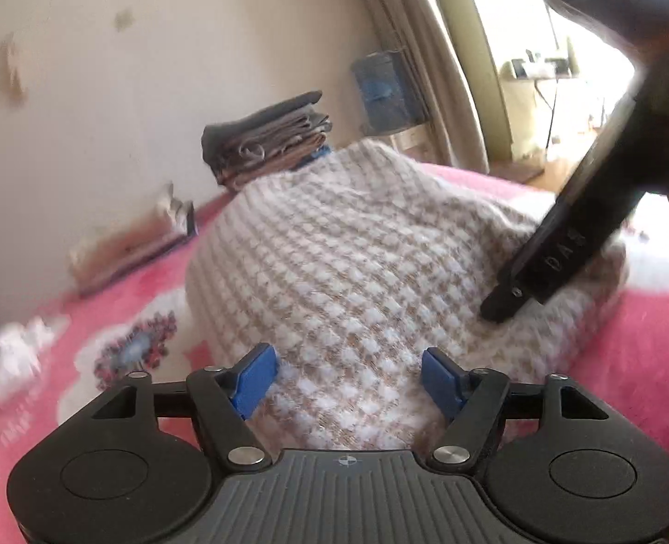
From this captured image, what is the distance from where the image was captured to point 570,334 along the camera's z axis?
14.5 cm

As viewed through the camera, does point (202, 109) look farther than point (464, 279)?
Yes

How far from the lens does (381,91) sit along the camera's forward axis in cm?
143.9

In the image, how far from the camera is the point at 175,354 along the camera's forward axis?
29.1 cm

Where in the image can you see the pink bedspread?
(649, 363)

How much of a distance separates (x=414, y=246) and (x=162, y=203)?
0.54 metres

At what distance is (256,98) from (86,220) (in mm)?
971

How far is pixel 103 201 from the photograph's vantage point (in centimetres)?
129.9

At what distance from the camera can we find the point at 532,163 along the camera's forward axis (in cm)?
160.1

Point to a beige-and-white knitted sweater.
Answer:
(348, 247)

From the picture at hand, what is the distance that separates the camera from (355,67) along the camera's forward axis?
1.44 m

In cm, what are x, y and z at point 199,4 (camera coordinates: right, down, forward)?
(-62.7, -120.6, 113.3)

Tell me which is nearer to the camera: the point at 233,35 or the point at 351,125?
the point at 233,35

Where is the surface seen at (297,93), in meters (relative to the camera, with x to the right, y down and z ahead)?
(-0.182, -0.839, 1.484)

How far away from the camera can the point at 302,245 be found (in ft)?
0.70

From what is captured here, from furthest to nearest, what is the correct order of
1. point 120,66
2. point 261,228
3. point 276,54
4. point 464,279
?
point 276,54, point 120,66, point 261,228, point 464,279

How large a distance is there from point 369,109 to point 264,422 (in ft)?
5.37

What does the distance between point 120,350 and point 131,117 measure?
1352 millimetres

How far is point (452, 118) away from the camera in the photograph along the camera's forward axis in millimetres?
1440
